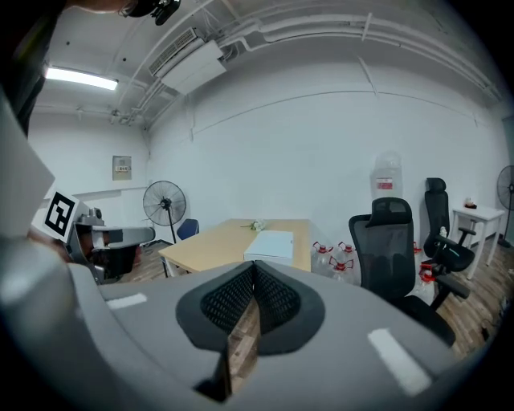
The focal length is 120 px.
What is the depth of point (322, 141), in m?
1.062
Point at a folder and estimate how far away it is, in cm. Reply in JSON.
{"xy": [271, 244], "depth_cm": 64.2}
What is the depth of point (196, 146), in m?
1.715
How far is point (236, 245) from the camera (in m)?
0.806
